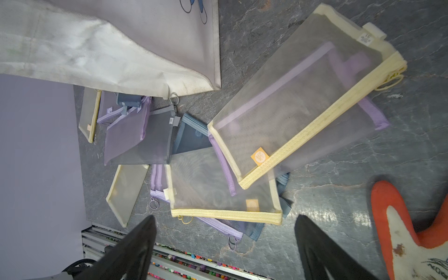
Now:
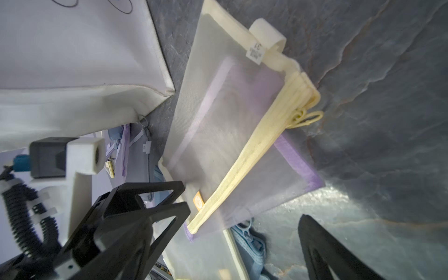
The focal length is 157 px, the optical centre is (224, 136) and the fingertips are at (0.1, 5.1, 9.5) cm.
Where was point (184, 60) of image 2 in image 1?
[238, 72]
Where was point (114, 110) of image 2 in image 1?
[158, 83]
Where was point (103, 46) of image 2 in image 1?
[191, 42]
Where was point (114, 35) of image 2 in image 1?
[198, 37]
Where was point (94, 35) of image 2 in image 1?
[190, 34]
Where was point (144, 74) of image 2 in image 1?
[207, 69]
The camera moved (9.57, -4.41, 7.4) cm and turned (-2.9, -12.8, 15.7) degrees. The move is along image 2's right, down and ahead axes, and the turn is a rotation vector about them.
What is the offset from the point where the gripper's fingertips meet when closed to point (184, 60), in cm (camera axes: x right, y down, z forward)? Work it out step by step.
Match in image 1: (238, 72)
Lens distortion: small
With the camera's turn undone = (238, 72) rotated by (2.9, 12.8, -15.7) degrees = (255, 54)
Disparity in x = 255 - 184 = 71 px
Pixels from centre = 255 - 224 = 31 px
Depth = (focal length * move right - pixels from centre * move ahead) / disparity = (157 * 9.57 - 31 * 7.4) / 71 = (1502.49 - 229.4) / 71 = 1273.09 / 71 = 17.9 cm
Right of the camera: about -4.6 cm
Down from the camera: about -8.0 cm
From the fingertips = (right, down, depth) - fingertips = (-4.6, -8.0, 17.9) - (0.1, 5.1, 9.5) = (-4.7, -13.1, 8.4) cm
Between the fingers? no
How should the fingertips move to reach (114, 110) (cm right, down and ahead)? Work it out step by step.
Match in image 1: (158, 83)
Lens distortion: small
With the camera's turn undone = (158, 83) rotated by (2.9, 12.8, -15.7) degrees = (183, 93)
Disparity in x = 183 - 114 = 69 px
Pixels from centre = 183 - 224 = -41 px
Depth = (focal length * move right - pixels from centre * move ahead) / disparity = (157 * 9.57 - (-41) * 7.4) / 69 = (1502.49 - (-303.4)) / 69 = 1805.89 / 69 = 26.2 cm
Right of the camera: about -18.4 cm
Down from the camera: about -4.0 cm
From the fingertips = (right, down, depth) - fingertips = (-18.4, -4.0, 26.2) - (0.1, 5.1, 9.5) = (-18.5, -9.1, 16.7) cm
Between the fingers? no
